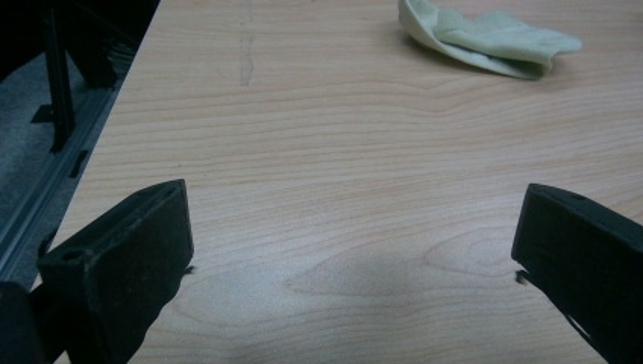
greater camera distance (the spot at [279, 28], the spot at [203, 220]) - The spot at [279, 28]
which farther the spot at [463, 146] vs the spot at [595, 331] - The spot at [463, 146]
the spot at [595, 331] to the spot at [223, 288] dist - 112 millimetres
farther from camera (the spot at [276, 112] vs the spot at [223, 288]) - The spot at [276, 112]
